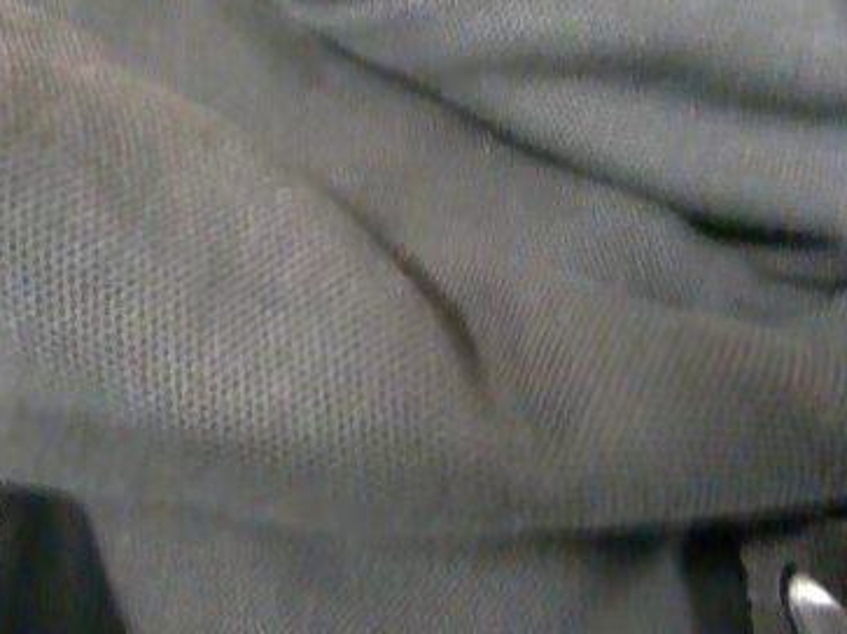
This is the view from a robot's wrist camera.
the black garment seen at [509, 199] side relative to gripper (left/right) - Right
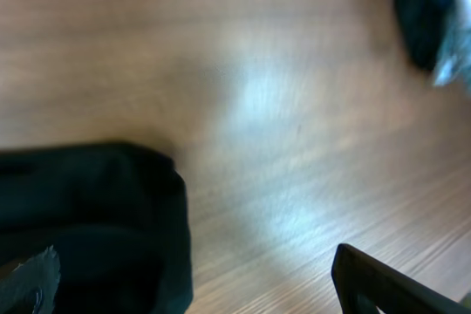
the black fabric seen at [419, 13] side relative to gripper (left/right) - Right
